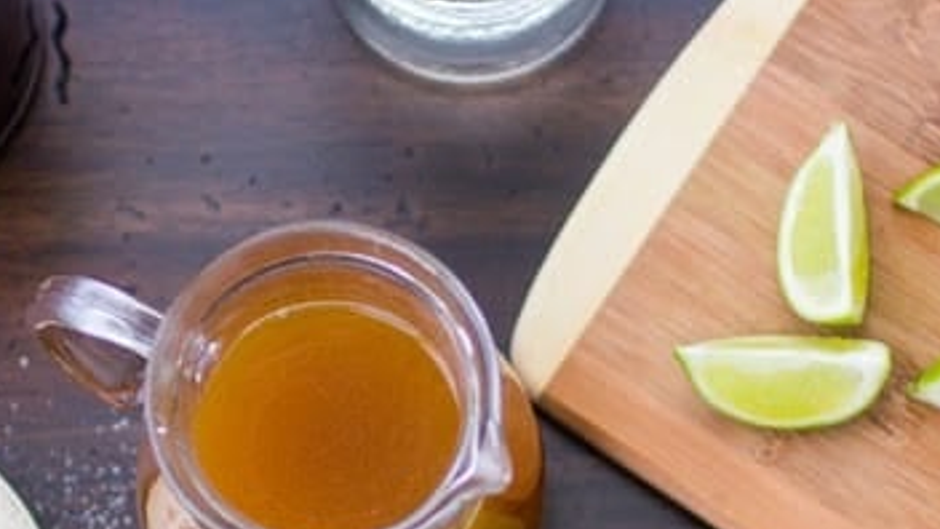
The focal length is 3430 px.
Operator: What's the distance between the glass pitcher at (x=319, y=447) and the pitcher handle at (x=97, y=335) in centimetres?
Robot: 6.2 centimeters.
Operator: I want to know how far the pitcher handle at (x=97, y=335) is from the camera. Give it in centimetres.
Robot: 85.4 centimeters.
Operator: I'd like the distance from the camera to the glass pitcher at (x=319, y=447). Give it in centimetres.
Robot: 86.5 centimeters.
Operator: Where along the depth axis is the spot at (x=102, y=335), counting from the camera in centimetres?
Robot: 85.4 centimeters.
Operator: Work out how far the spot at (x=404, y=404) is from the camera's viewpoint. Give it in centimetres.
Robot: 86.9 centimeters.
